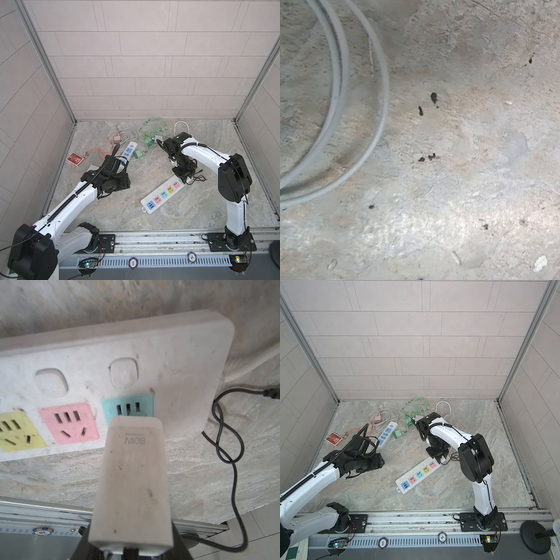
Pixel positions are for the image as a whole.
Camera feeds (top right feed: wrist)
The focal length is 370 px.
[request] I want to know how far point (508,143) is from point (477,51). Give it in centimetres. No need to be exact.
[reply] 5 centimeters.
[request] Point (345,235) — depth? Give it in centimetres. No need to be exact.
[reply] 19 centimeters.
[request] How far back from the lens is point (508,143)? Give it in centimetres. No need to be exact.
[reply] 18 centimeters.
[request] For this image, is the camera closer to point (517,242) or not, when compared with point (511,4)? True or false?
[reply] False.
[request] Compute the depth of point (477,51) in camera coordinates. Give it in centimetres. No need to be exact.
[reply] 17 centimeters.
